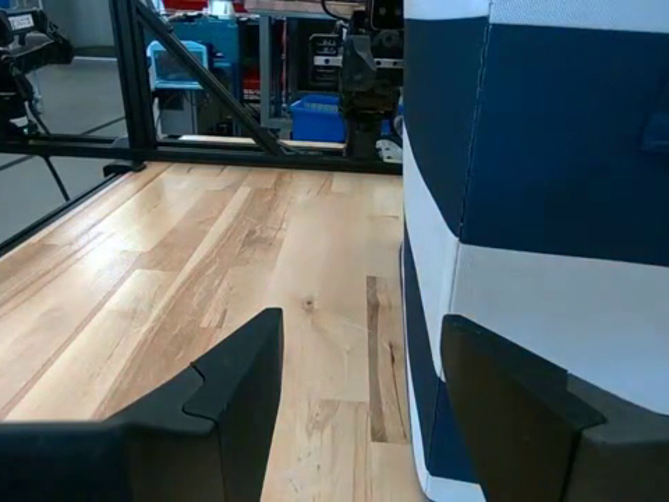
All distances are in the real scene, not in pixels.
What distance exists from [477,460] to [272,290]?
333 millimetres

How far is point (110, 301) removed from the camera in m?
0.38

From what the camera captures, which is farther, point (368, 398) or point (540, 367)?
point (368, 398)

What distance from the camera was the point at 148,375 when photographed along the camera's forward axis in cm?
30.5

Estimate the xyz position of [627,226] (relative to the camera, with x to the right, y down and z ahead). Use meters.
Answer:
(0.089, -0.007, 0.138)

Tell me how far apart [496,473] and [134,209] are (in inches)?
22.08

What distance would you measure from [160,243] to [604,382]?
42.8 centimetres

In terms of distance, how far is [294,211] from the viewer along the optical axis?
0.58 metres

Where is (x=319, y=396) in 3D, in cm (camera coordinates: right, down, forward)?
(-1.0, 9.6, 29.7)

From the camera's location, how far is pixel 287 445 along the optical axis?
261 mm

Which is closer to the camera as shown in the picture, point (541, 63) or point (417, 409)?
point (541, 63)

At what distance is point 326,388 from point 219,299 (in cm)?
14.0

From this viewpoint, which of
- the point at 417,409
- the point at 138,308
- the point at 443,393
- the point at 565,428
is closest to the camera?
the point at 565,428

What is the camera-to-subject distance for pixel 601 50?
0.379 feet

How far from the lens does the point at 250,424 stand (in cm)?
7.3

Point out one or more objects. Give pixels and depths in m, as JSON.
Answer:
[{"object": "striped wall", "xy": [600, 209], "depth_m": 0.136}]

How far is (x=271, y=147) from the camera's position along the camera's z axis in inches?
29.16

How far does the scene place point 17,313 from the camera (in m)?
0.36
